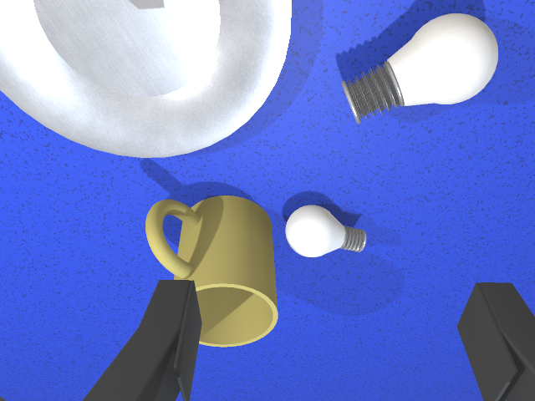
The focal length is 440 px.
Report the distance the bulb near [321, 232] lies ahead of the fingertips along the gripper's heading.
=> About 5in, forward only.
Tool tip moves 2in along its heading. Still short of the mug afterwards?
=> Yes
Left/right offset of the mug with respect to the end effector?
=> Should be 2in left.
Should you shift left or right to be lined up with the plate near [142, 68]?
=> The answer is left.
Measure the sideways offset of the bulb near [430, 68] from the jaws.
=> Probably 2in right.
Can you tell me the distance from the gripper's fingers to pixel [162, 77]?
=> Roughly 7in.
